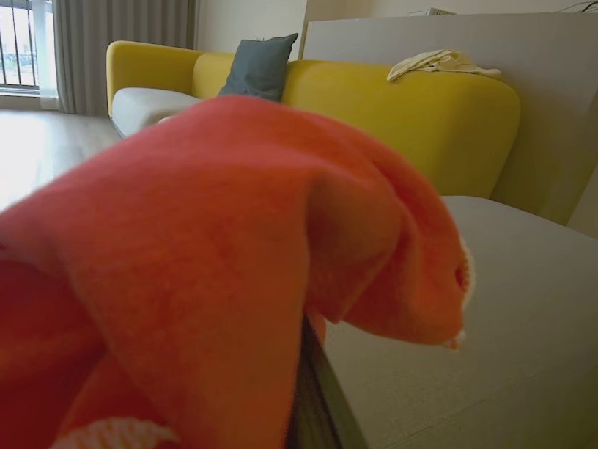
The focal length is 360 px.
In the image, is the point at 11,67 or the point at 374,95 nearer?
the point at 374,95

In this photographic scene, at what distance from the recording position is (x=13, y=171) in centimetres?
148.3

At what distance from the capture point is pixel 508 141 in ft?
3.65

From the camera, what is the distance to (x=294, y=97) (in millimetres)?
1553

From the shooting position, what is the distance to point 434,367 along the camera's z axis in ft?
1.22

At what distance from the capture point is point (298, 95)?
1.54 m

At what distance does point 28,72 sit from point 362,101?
117.97 inches

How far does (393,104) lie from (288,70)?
632mm

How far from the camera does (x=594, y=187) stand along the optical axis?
1.16 m

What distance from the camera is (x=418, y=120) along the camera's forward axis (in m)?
1.12

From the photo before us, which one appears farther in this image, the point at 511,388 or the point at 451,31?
the point at 451,31

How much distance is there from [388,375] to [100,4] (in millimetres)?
3510

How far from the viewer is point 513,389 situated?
0.39 metres

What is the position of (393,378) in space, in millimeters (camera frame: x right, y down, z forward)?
(83, 138, 348)

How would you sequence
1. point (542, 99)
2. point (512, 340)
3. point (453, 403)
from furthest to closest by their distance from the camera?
point (542, 99), point (512, 340), point (453, 403)

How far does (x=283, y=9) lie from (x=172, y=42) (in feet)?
5.03

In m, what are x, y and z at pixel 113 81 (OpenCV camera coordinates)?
(-1.292, -1.005, 2.351)

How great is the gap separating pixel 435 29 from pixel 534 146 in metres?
0.53

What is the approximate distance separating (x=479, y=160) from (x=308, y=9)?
1.41m

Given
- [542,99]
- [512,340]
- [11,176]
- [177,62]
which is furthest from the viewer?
[177,62]

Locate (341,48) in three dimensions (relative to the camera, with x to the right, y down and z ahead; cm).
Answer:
(18.9, -79.6, 166.1)

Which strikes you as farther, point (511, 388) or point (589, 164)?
point (589, 164)

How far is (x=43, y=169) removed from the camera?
155.7cm
